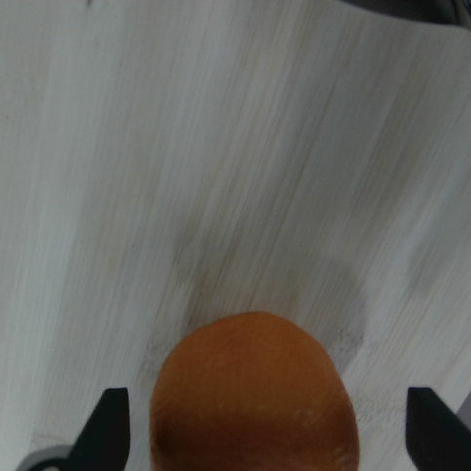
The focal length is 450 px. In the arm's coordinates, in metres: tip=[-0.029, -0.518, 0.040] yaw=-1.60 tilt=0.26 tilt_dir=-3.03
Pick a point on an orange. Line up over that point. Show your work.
Orange: at (250, 396)
Where the gripper would land: (254, 342)
Gap right in the image: about -0.006 m
Gap up in the image: about 0.019 m, ignoring height (the point only appears below the landing spot because of the viewpoint)
Image right, in the arm's axes = (cos(yaw), sin(yaw)) = (cos(-1.60), sin(-1.60)) = (-0.029, -1.000)
Image up, in the arm's axes = (-sin(yaw), cos(yaw)) = (1.000, -0.029)
Move = gap right * image right + gap up * image up = -0.006 * (-0.029, -1.000) + 0.019 * (1.000, -0.029) = (0.019, 0.005) m
Target = tip + move = (-0.029, -0.518) + (0.019, 0.005) = (-0.010, -0.513) m
Length of the move = sqrt(0.019^2 + 0.005^2) = 0.01965 m
Already lined up (within 0.02 m)? 0.01965 < 0.02, so yes
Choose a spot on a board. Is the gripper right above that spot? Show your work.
Board: at (157, 169)
Where the gripper would land: (254, 342)
Gap right in the image: about -0.035 m
Gap up in the image: about 0.076 m
Image right, in the arm's axes = (cos(yaw), sin(yaw)) = (cos(-1.60), sin(-1.60)) = (-0.029, -1.000)
Image up, in the arm's axes = (-sin(yaw), cos(yaw)) = (1.000, -0.029)
Move = gap right * image right + gap up * image up = -0.035 * (-0.029, -1.000) + 0.076 * (1.000, -0.029) = (0.077, 0.033) m
Target = tip + move = (-0.029, -0.518) + (0.077, 0.033) = (0.048, -0.485) m
Length of the move = sqrt(0.077^2 + 0.033^2) = 0.084 m
Lined up (within 0.02 m)? 0.084 >= 0.02, so no
